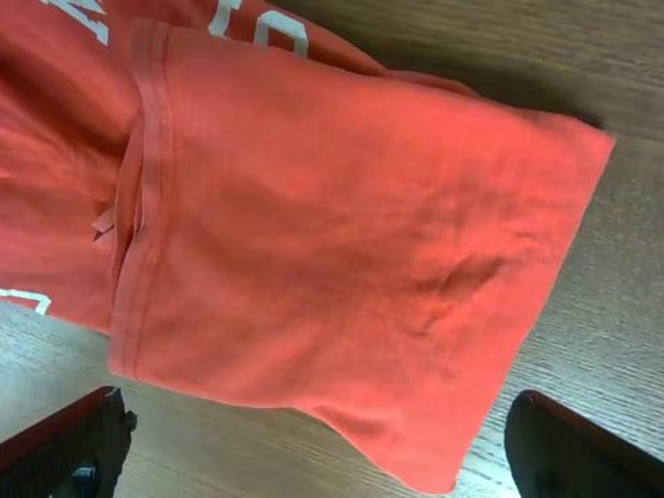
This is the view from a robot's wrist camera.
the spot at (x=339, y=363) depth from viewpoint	22 cm
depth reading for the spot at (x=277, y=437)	26 cm
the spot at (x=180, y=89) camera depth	20 cm
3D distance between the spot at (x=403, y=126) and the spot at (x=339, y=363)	12 cm
